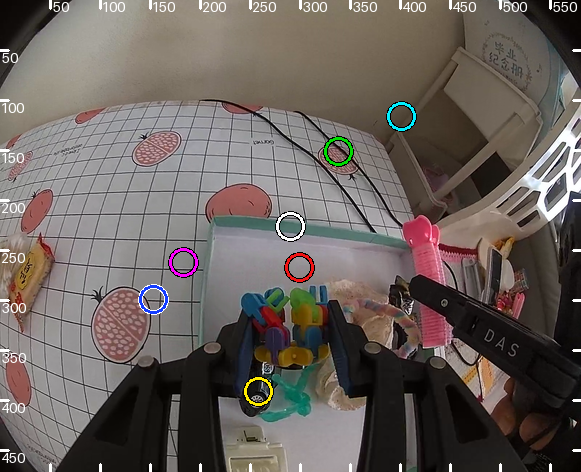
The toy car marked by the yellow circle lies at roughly 13 cm from the camera.
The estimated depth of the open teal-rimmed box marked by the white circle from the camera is 20 cm.
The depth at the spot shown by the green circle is 32 cm.
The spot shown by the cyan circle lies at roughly 40 cm from the camera.
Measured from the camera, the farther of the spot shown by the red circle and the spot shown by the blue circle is the spot shown by the red circle.
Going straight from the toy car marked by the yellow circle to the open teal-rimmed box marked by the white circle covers 14 cm.
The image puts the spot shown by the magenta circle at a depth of 19 cm.
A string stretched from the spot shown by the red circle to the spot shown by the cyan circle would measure 44 cm.
